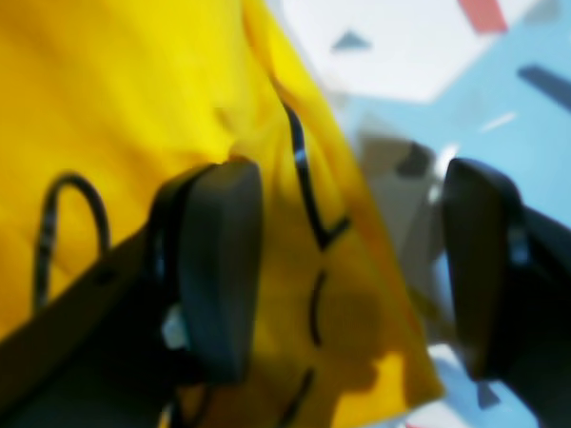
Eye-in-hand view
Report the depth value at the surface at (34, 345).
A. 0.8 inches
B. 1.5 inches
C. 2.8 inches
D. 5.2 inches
C. 2.8 inches

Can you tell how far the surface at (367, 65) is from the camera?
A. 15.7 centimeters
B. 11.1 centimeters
B. 11.1 centimeters

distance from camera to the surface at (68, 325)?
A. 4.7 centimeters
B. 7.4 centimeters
B. 7.4 centimeters

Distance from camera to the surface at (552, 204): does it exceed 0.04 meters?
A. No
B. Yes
B. Yes

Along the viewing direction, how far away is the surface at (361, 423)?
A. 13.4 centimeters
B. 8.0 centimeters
A. 13.4 centimeters

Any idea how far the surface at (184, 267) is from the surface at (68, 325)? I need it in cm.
1.8 centimeters

